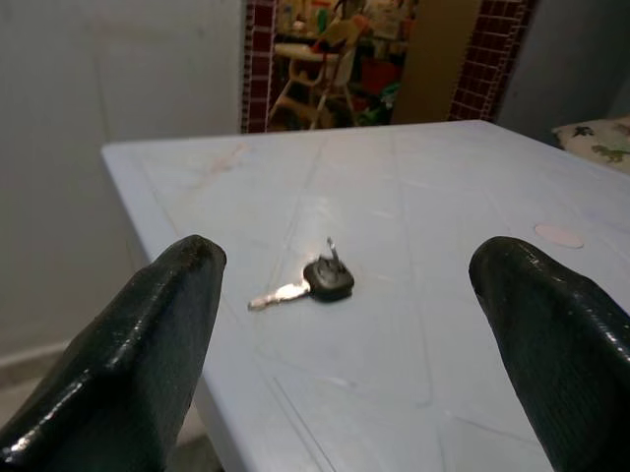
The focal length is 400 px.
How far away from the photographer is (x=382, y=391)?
0.23 metres

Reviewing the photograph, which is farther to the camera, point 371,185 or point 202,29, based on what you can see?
point 202,29

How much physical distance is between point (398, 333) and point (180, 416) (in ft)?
0.72

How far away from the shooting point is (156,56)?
854mm

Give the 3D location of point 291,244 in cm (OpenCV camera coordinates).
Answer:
(-2.0, 1.1, 36.4)

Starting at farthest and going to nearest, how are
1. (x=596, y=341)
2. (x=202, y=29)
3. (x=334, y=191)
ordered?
1. (x=202, y=29)
2. (x=334, y=191)
3. (x=596, y=341)

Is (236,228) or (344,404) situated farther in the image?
(236,228)

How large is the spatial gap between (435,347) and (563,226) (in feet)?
1.01

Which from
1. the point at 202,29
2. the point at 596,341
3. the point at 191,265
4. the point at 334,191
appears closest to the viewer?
the point at 596,341

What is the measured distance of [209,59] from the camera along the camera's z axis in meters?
0.91

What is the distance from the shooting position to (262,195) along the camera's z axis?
0.45 meters

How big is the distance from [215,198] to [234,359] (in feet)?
0.74

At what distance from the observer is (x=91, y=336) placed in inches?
2.39

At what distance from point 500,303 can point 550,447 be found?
0.03 metres

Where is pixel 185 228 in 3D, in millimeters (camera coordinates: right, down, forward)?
(-117, -3, 367)

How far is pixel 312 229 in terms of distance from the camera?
1.287 ft

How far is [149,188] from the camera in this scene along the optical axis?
0.43 meters

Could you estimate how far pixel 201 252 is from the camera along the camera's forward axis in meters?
0.09

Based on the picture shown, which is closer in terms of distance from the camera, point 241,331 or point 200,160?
point 241,331

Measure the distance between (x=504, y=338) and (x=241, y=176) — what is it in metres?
0.43

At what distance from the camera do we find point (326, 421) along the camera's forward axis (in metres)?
0.21

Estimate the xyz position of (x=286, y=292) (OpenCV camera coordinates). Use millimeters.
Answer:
(-20, 45, 299)

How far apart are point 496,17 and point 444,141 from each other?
34.97 inches
